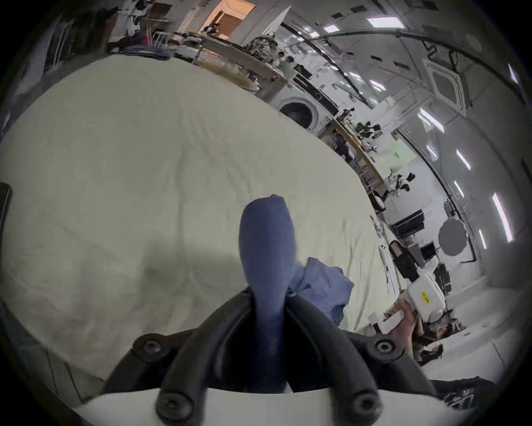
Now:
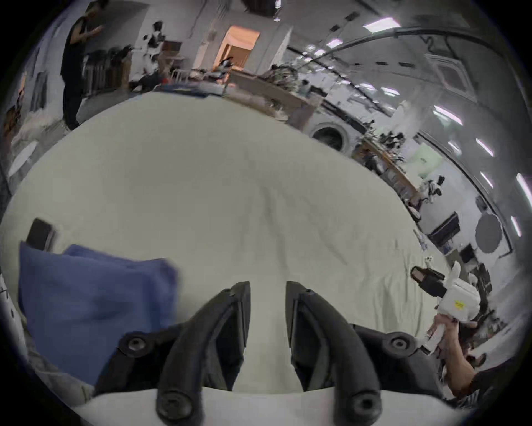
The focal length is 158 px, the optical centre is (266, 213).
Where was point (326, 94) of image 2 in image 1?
[310, 75]
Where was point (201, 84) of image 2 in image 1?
[180, 48]
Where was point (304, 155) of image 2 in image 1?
[252, 121]
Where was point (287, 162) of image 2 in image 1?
[226, 125]
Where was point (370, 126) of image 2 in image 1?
[349, 113]
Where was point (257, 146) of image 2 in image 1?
[197, 107]
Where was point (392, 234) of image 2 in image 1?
[341, 214]
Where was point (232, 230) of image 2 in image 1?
[134, 182]
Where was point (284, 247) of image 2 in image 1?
[185, 204]
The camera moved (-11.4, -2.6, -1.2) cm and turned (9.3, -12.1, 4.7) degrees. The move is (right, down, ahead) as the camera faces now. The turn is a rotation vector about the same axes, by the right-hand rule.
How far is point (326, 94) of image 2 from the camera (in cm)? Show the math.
Match in image 1: (310, 75)
Lens distortion: too large to triangulate
Estimated depth: about 565.0 cm
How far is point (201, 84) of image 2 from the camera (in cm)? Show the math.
Match in image 1: (180, 48)
Lens distortion: too large to triangulate
Estimated depth: about 245.8 cm
